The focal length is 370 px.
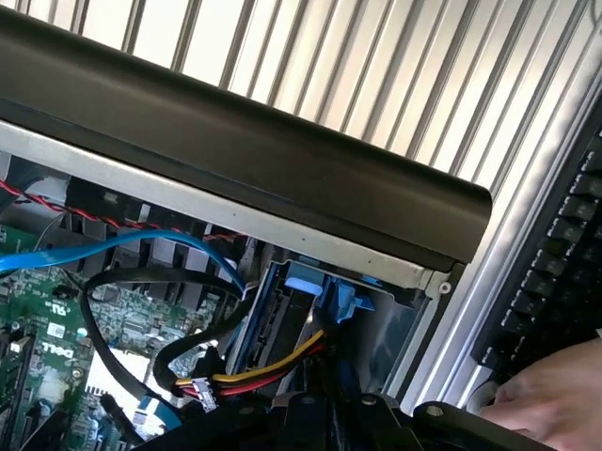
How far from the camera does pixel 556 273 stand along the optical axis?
295 millimetres

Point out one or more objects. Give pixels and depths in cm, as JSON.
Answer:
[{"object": "keyboard", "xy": [556, 272], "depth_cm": 29.5}]

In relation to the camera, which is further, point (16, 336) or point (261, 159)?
point (16, 336)

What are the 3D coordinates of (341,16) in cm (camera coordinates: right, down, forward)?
(3.2, -16.5, 28.4)

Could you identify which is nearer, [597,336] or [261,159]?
[261,159]

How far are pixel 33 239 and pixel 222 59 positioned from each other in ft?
0.681

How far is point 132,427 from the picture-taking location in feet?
0.804

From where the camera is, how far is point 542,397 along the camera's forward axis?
27.9 centimetres

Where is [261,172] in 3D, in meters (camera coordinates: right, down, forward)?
(-0.015, -0.021, 0.138)

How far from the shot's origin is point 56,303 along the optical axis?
0.998 feet

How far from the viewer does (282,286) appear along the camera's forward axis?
16.6 centimetres

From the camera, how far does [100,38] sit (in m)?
0.283

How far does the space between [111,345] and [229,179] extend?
0.809 feet

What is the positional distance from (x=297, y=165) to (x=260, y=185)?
1.6 cm

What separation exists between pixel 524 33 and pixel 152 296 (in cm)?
33.9

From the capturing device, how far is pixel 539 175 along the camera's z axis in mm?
313

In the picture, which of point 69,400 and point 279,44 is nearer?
point 279,44

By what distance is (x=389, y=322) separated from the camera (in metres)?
0.196
